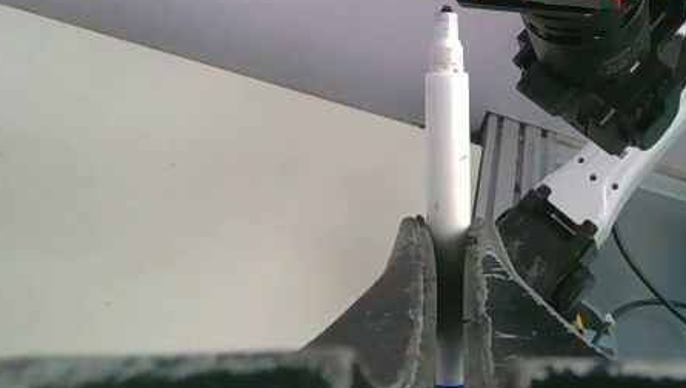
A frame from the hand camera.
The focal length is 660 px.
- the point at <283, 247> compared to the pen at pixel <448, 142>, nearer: pen at pixel <448, 142>
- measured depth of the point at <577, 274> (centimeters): 49.0
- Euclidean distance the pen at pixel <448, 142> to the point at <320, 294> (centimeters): 48.5
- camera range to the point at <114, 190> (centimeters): 66.0
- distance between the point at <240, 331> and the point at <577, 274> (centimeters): 27.8
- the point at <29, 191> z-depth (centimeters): 64.5
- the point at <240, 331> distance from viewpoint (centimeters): 57.3
